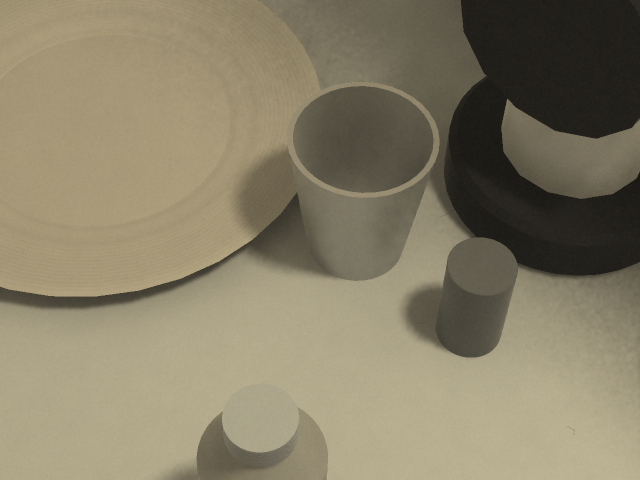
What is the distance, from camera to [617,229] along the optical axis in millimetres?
617

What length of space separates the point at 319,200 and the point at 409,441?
126mm

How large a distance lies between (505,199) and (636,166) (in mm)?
71

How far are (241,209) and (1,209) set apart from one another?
0.435ft

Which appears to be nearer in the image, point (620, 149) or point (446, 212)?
point (620, 149)

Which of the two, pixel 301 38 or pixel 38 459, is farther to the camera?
pixel 301 38

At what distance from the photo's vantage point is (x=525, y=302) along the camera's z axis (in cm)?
63.2

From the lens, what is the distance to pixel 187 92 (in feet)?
2.33

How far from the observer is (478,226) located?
0.64 m

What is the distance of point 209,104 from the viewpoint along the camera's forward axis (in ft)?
2.31

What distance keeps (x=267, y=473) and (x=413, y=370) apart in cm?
15.6

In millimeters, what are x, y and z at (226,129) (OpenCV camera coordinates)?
(-55, -65, 694)

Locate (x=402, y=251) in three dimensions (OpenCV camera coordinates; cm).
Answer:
(4.5, 0.6, 64.3)

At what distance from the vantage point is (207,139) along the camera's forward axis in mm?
689

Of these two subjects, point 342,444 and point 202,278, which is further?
point 202,278

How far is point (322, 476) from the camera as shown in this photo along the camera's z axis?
485 millimetres

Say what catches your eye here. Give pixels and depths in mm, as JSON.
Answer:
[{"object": "cylinder", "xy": [475, 296], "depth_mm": 565}, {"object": "bottle", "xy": [262, 439], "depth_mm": 458}]

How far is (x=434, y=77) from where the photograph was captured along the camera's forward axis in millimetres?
727
